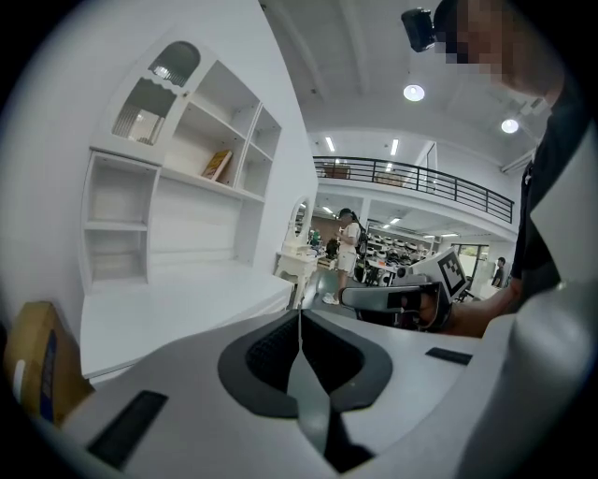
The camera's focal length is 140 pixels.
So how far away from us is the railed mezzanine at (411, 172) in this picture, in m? about 3.44 m
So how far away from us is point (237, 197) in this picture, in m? about 1.03 m
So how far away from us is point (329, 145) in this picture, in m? about 4.71 m
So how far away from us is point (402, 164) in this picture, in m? about 3.57 m
